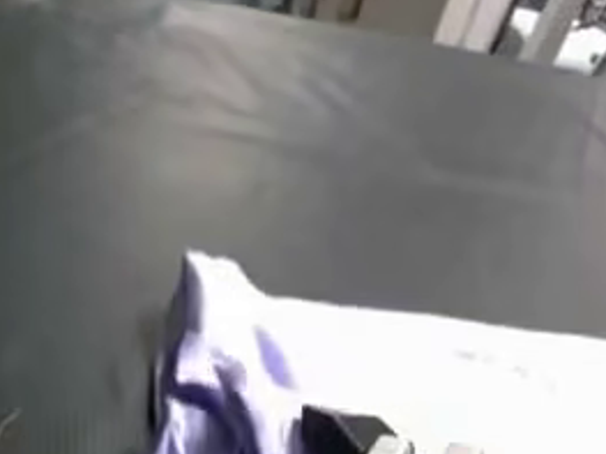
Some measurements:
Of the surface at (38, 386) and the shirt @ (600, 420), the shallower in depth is the surface at (38, 386).
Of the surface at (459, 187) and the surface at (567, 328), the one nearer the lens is the surface at (567, 328).
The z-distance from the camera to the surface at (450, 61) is 599 mm.
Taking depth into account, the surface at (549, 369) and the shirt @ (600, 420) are 28 mm apart.
